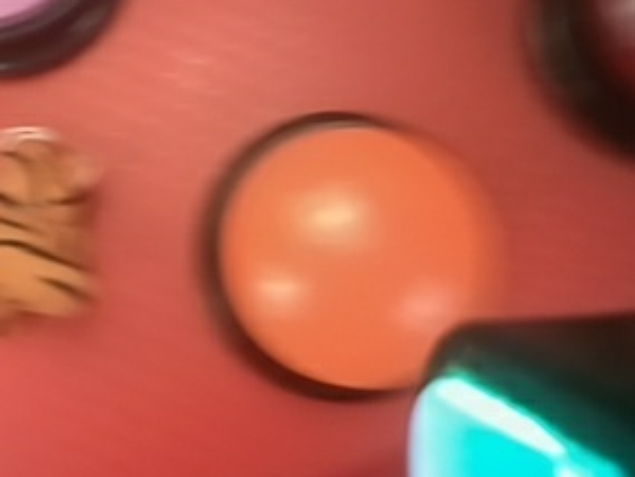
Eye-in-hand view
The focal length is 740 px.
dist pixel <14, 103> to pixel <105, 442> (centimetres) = 11.8
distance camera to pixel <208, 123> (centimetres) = 24.5
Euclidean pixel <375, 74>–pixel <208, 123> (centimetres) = 5.8
